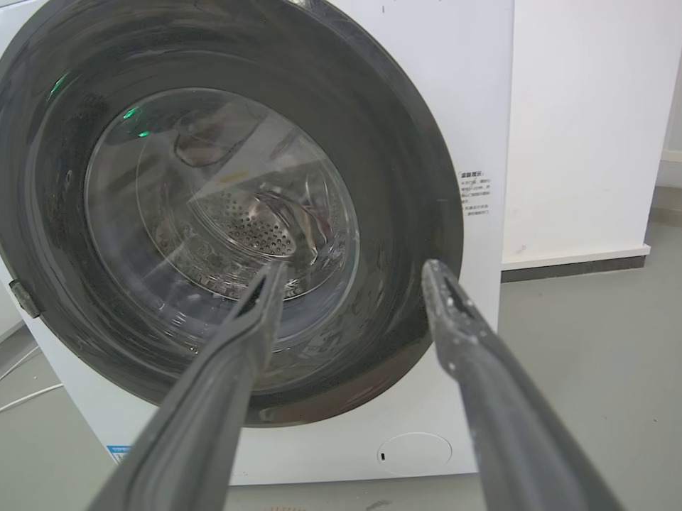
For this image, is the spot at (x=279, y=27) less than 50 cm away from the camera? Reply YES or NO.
YES
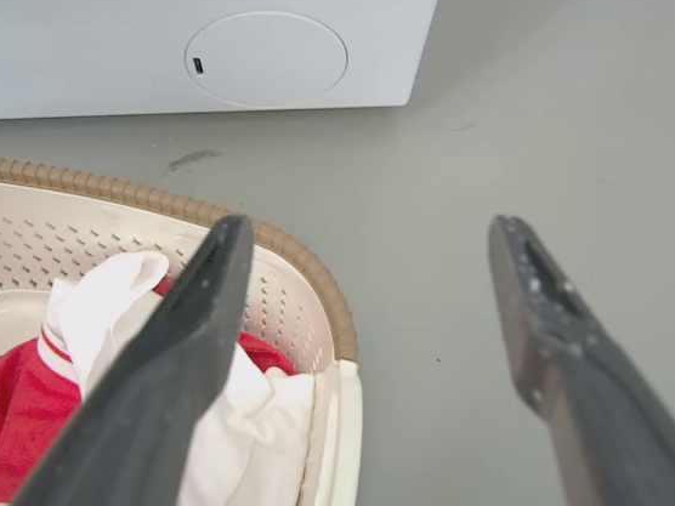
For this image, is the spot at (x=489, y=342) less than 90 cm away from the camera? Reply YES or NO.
YES
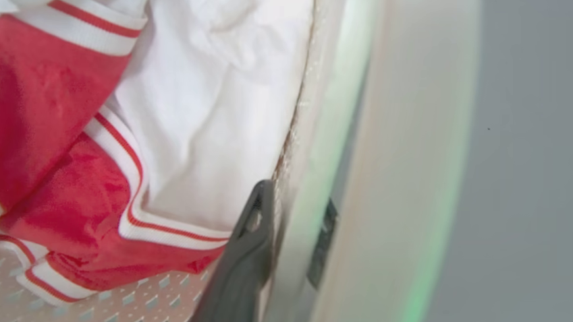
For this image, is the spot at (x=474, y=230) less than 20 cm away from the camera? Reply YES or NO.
NO
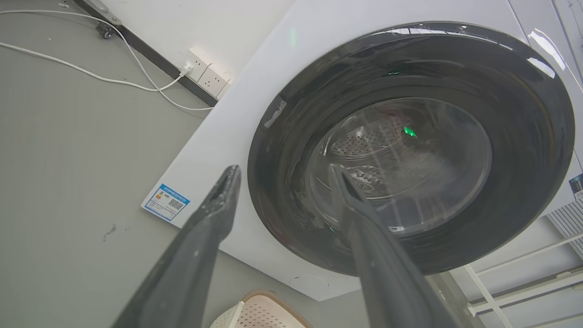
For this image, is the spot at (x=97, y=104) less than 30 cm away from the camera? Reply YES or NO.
NO
